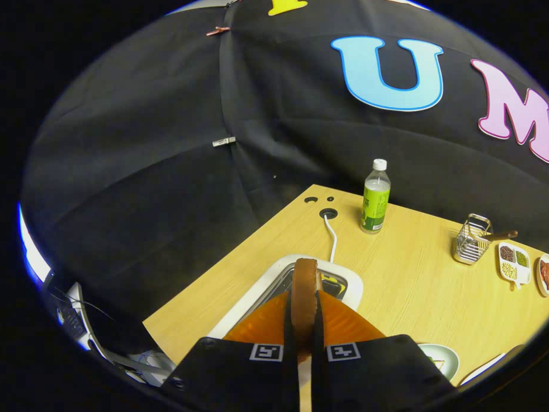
Going straight from the green bottle near <375, 197> to the spot at pixel <156, 287> covers 861mm.
By my estimate, the wooden table near <413, 279> is 301mm from the camera.
Between the white toaster near <351, 286> and the green bottle near <375, 197>, the one that lies farther from the camera is the green bottle.
distance from the white toaster near <351, 286> to the wooden table near <413, 279> is roughly 258mm
The real-world distance between the spot at pixel <384, 76> and the spot at pixel <240, 260> is approximately 676mm.
Given the spot at pixel <384, 76> and the spot at pixel <156, 287>, the farther one from the lens is the spot at pixel <156, 287>.
